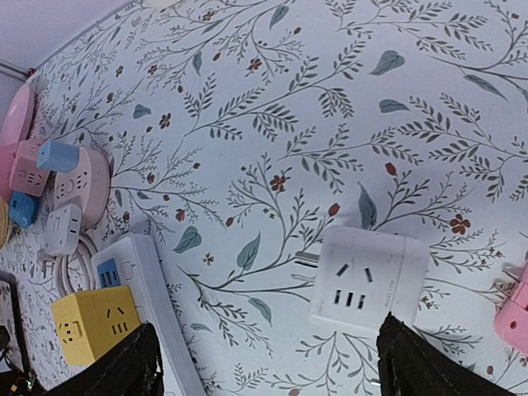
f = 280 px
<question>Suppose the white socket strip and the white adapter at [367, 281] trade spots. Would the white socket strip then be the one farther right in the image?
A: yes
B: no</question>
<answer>A: yes</answer>
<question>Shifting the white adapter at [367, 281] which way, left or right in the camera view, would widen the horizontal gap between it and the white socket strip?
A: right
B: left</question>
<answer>A: right</answer>
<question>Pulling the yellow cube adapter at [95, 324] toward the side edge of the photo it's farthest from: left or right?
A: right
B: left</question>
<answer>A: right</answer>
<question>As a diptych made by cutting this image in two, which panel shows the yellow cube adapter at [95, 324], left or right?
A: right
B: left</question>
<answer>B: left</answer>
